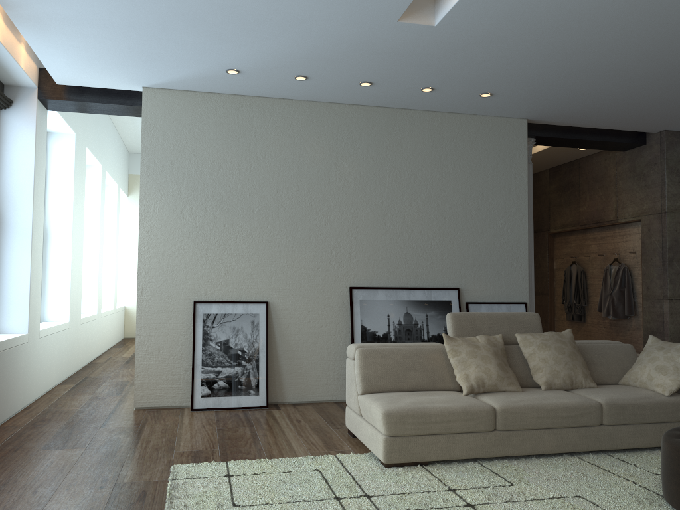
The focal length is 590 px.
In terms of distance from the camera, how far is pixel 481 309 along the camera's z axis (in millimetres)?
6194

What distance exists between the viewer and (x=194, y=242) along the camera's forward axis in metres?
5.58

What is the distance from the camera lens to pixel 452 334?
4534 mm

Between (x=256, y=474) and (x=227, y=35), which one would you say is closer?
(x=256, y=474)

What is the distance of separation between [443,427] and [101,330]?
7.42m

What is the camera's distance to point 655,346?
180 inches

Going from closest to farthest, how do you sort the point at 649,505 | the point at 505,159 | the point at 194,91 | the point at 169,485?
the point at 649,505, the point at 169,485, the point at 194,91, the point at 505,159

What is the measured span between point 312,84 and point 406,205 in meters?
1.56

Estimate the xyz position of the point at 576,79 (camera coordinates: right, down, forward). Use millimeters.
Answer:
(2104, -1561, 5233)

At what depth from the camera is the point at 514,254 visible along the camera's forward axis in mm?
6345

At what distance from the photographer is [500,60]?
4820 millimetres

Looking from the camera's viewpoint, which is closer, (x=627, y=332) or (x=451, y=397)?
(x=451, y=397)

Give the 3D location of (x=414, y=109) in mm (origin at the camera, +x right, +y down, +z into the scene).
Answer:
(774, -1518, 6160)

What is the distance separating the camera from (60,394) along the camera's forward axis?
609 centimetres

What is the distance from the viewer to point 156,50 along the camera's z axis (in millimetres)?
4668

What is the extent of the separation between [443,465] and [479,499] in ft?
1.97

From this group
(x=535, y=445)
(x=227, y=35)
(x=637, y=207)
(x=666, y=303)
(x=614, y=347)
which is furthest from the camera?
(x=637, y=207)

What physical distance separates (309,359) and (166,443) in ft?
6.01

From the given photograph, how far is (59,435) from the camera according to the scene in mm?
4436

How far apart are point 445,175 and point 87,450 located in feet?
13.7

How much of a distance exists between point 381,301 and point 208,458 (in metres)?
2.57

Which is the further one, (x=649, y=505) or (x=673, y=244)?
(x=673, y=244)

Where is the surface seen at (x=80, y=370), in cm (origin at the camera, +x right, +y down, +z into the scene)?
(-341, 152, 773)
